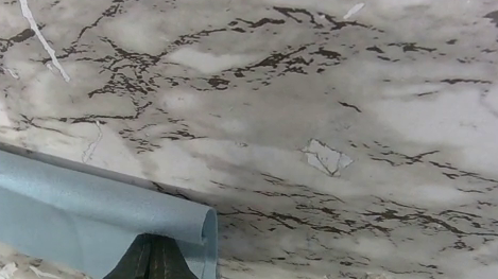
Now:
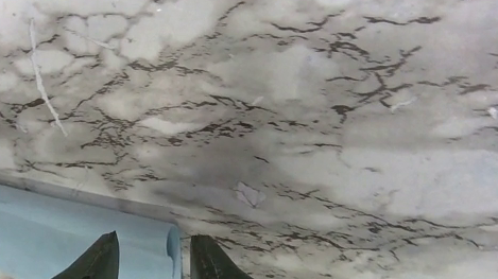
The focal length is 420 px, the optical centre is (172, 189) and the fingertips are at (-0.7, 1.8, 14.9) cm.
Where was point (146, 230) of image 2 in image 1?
[177, 215]
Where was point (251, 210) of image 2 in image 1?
[327, 179]
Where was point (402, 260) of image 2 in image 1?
out of view
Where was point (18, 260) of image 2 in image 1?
[25, 236]
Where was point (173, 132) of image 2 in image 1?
[216, 69]
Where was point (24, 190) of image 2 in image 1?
[23, 155]
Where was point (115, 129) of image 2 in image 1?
[132, 69]
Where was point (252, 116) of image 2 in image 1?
[341, 38]
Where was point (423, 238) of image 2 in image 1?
out of view
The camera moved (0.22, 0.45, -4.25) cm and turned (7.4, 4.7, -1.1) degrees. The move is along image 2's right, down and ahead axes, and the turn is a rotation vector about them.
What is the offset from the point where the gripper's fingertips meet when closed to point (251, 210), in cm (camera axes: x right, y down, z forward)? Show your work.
Match in image 1: (327, 179)
Lens distortion: small
Without the rotation = (327, 179) rotated by (-7.4, -4.7, 1.1) degrees = (289, 236)
Parallax in x = 289 - 251 = 38 px
Pixels from centre = 289 - 172 = 117 px
Depth = (focal length * move right - pixels from centre * move ahead) / parallax = (420 * 0.22 - 117 * (-4.25)) / 38 = (92.4 - (-497.25)) / 38 = 589.65 / 38 = 15.5 cm
Right of the camera = (x - centre x) * depth / focal length = (251 - 172) * 15.5 / 420 = 2.9 cm
Down from the camera = (y - centre y) * depth / focal length = (210 - 189) * 15.5 / 420 = 0.8 cm
From the fingertips = (right, down, depth) - fingertips = (2.9, 0.8, 15.5) - (-0.7, 1.8, 14.9) = (3.6, -1.0, 0.6) cm
Would the fingertips close on that exact spot? maybe
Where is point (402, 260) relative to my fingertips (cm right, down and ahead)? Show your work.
Match in image 1: out of view, so can't triangulate
Depth by eye: about 14.2 cm
Right of the camera = (x - centre x) * depth / focal length = (402 - 172) * 14.2 / 420 = 7.8 cm
Down from the camera = (y - centre y) * depth / focal length = (260 - 189) * 14.2 / 420 = 2.4 cm
From the fingertips = (right, down, depth) - fingertips = (7.8, 2.4, 14.2) - (-0.7, 1.8, 14.9) = (8.5, 0.6, -0.7) cm
Would the fingertips close on that exact spot? no
